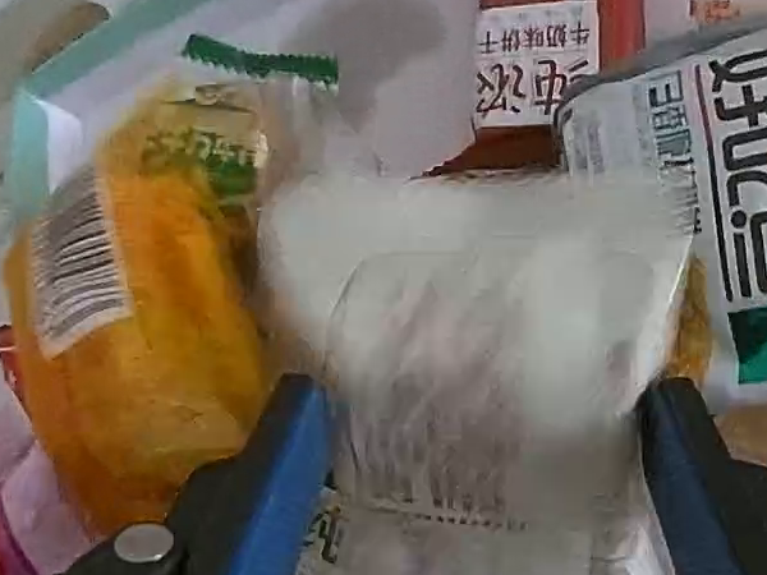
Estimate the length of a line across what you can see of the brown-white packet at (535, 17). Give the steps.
Physical size ≈ 4.1 cm
Edge pixels: (474, 20), (644, 12)
Apparent size = √((644 − 474)² + (20 − 12)²) = 170 px
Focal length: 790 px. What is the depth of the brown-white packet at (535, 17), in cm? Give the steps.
Distance = focal length × physical size ÷ apparent size = 790 × 4.1 ÷ 170 = 19.1 cm
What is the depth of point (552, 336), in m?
0.119
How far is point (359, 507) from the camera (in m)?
0.135
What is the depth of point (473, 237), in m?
0.131
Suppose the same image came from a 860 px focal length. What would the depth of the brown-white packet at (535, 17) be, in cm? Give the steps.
Distance = focal length × physical size ÷ apparent size = 860 × 4.1 ÷ 170 = 20.7 cm
